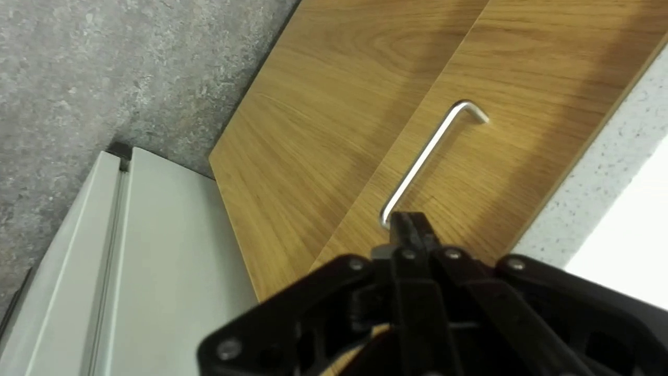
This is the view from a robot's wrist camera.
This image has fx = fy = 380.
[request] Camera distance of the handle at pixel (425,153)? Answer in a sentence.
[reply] That's 291 mm.
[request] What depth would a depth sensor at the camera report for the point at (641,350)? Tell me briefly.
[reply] Maybe 92 mm.
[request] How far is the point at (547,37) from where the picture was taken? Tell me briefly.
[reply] About 265 mm.
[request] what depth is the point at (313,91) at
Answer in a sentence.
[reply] Its depth is about 560 mm.
